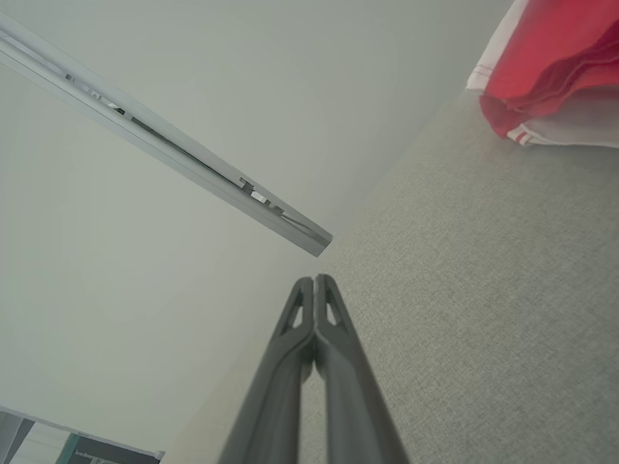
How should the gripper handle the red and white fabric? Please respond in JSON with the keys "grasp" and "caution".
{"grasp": "Pinch a raised fold or loose edge of the fabric between the finger tips", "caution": "Close gently and avoid pressing the finger tips hard into the surface beneath"}

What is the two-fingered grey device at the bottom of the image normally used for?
Grasping and holding objects.

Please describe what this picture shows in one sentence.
A slender grey gripper points across a speckled grey surface towards red and white fabric at the upper right, with a pale panel and a long slotted rail on the left.

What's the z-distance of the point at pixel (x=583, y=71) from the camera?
15.8 centimetres

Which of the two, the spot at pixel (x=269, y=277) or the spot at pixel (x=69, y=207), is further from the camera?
the spot at pixel (x=269, y=277)

